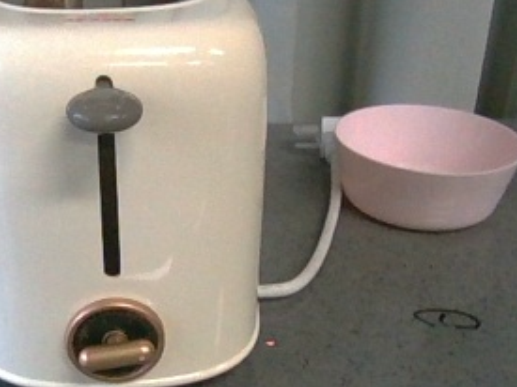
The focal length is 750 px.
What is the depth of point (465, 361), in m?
0.352
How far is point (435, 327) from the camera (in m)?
0.376
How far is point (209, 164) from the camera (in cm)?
26.7
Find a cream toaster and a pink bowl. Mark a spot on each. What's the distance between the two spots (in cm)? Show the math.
Cream toaster: pixel (106, 119), depth ≈ 22.5 cm
Pink bowl: pixel (440, 179), depth ≈ 42.8 cm
Gap across the image ≈ 17.9 cm
Depth gap = 42.8 − 22.5 = 20.3 cm
Total distance = √(gap across the image² + depth gap²) = √(17.9² + 20.3²) = 27.1 cm
